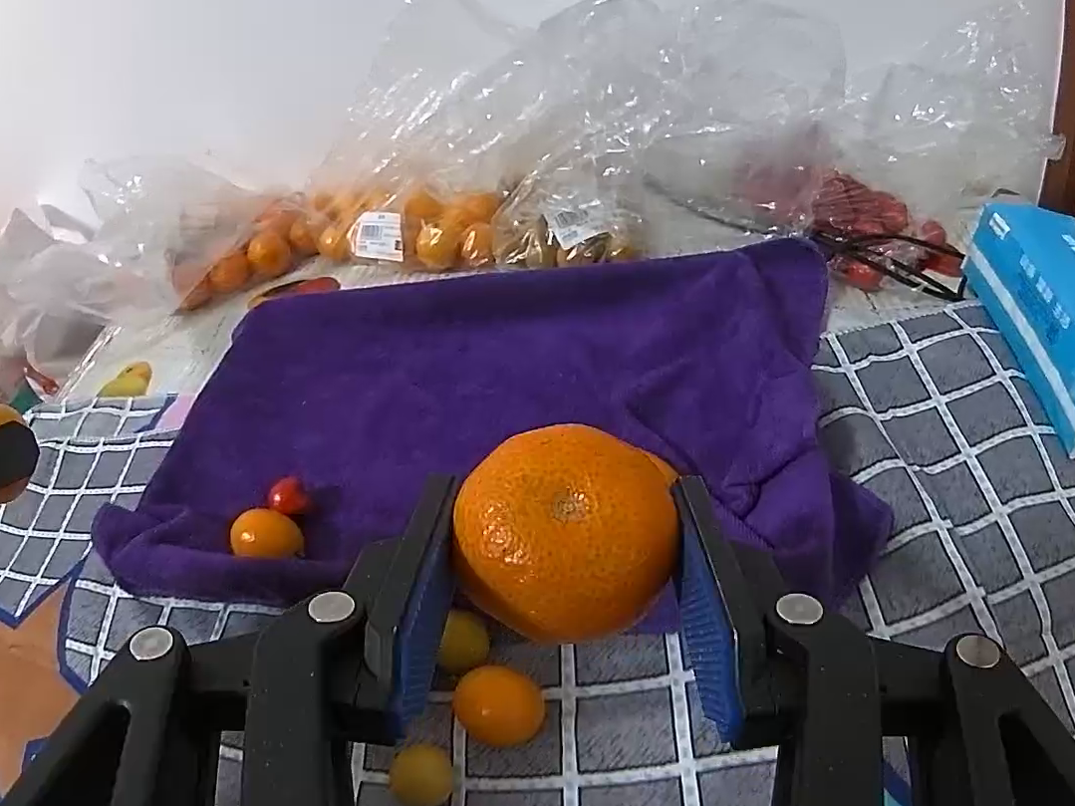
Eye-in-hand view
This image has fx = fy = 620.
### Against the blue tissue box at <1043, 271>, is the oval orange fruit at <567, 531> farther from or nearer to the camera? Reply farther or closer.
Closer

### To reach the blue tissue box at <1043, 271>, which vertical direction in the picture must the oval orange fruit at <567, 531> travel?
Up

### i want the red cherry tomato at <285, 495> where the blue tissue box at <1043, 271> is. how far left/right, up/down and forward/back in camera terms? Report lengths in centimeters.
39.7 cm right, then 11.3 cm up, then 1.5 cm back

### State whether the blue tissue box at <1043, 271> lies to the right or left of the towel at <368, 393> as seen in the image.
Right

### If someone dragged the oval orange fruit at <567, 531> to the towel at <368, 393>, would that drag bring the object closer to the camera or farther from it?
Farther

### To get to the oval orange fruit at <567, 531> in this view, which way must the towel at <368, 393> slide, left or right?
Right

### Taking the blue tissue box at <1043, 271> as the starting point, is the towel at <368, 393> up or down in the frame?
Down

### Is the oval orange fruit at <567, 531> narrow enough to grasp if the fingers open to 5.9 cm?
Yes

